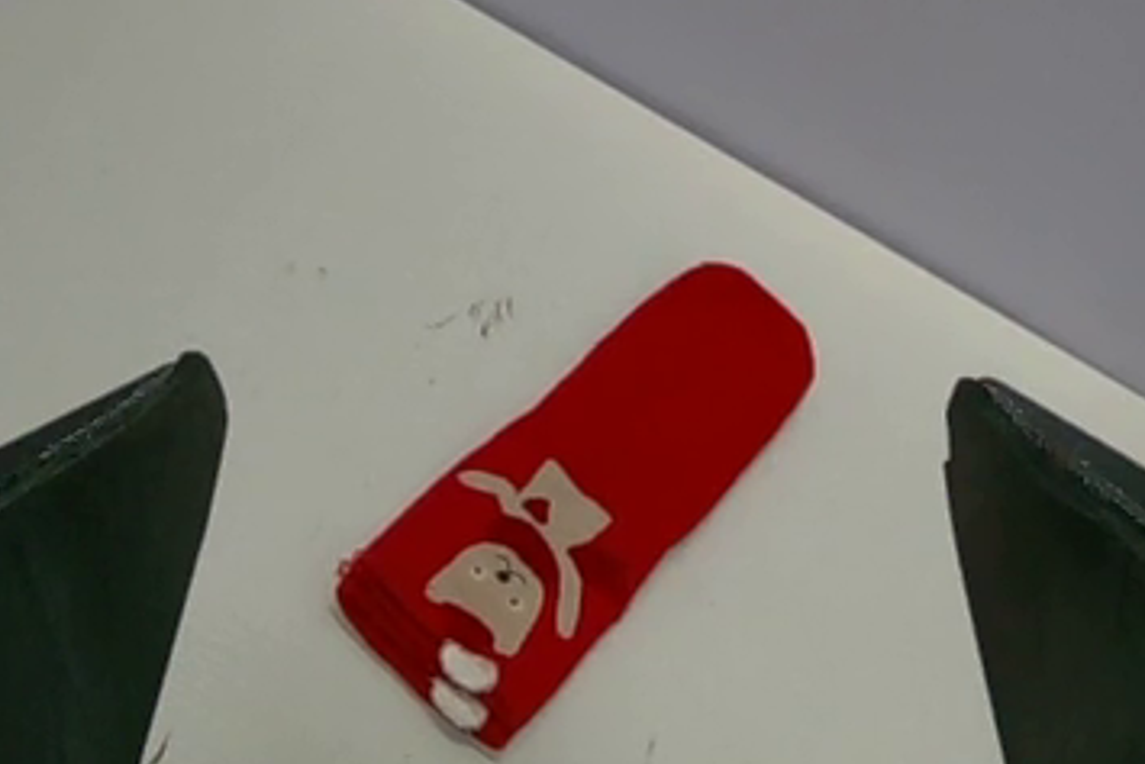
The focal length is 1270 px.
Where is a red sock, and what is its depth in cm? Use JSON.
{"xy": [517, 562], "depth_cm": 46.3}
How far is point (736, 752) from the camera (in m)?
0.47
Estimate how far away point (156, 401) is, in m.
0.13
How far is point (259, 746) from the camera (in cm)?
39.7
